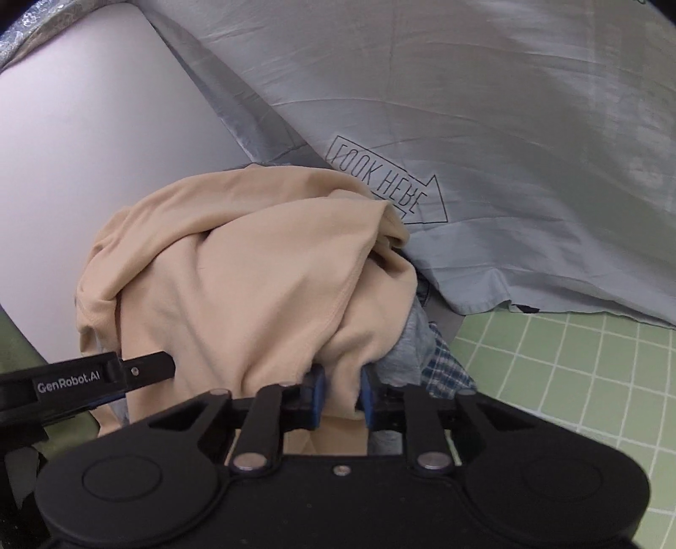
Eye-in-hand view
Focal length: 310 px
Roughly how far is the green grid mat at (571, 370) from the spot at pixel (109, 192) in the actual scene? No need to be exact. ~51 centimetres
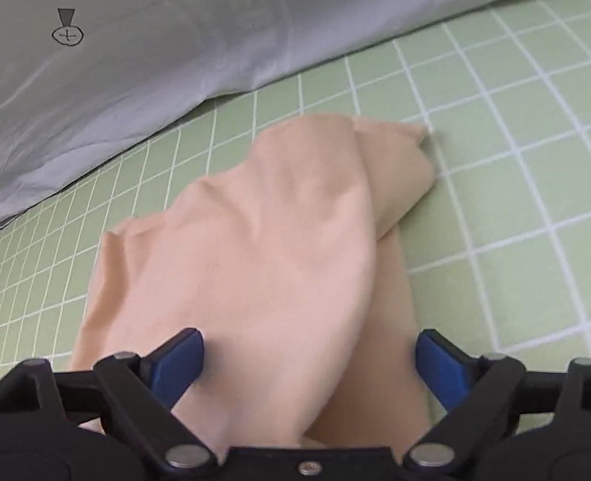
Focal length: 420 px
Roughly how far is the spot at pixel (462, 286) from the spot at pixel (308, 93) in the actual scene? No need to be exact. ~18 centimetres
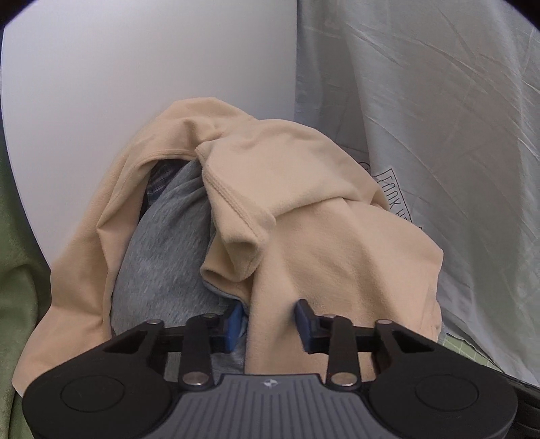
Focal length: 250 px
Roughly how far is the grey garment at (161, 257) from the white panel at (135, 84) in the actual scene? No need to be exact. ~16 centimetres
